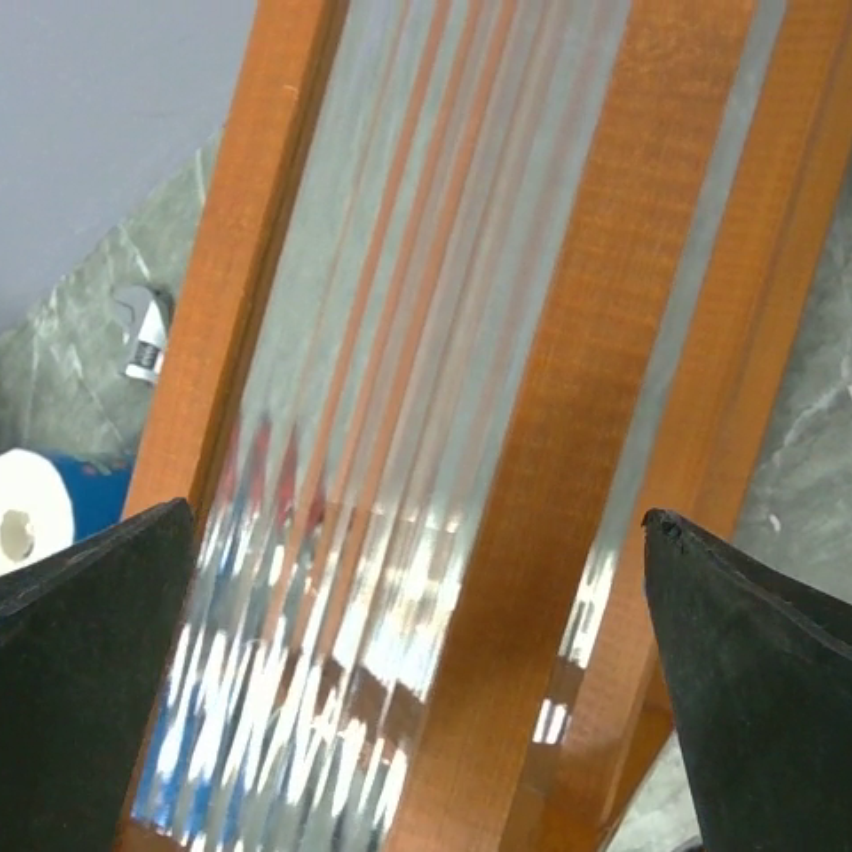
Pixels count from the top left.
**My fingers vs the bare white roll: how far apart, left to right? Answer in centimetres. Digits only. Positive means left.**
26.0

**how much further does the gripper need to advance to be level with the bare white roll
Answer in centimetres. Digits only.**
18.0

